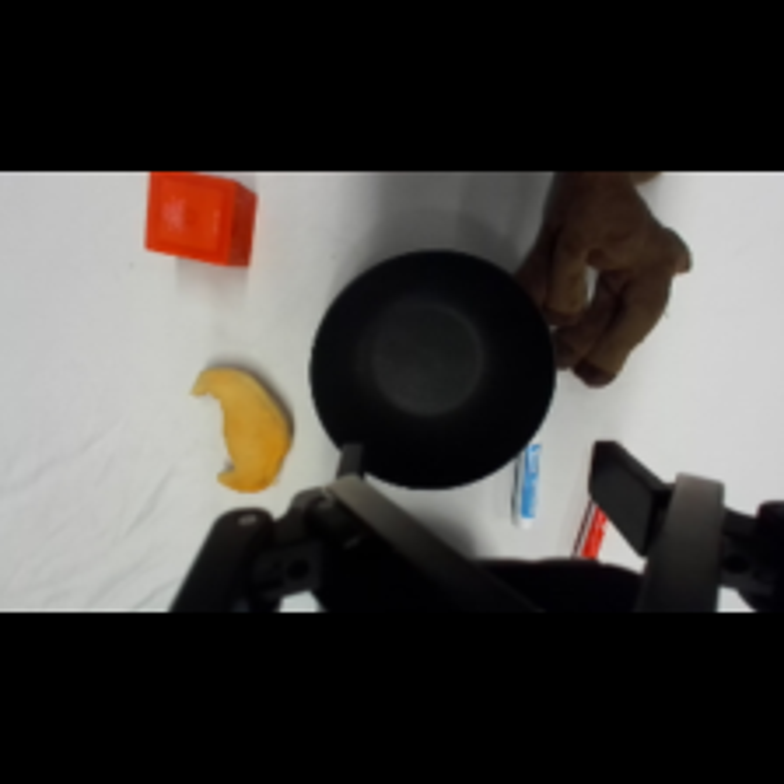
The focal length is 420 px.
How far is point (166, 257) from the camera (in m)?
0.335
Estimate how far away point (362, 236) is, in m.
0.335
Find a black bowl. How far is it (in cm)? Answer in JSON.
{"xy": [435, 369], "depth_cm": 35.7}
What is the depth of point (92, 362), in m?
0.353
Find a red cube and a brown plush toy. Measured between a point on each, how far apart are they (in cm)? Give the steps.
Red cube: at (201, 218), depth ~ 28.3 cm
Brown plush toy: at (603, 281), depth ~ 33.2 cm
Gap in the image plane ~ 29.5 cm
Depth gap = 33.2 - 28.3 = 4.9 cm
Total distance = sqrt(gap in the image plane**2 + depth gap**2) = sqrt(29.5**2 + 4.9**2) = 29.9 cm
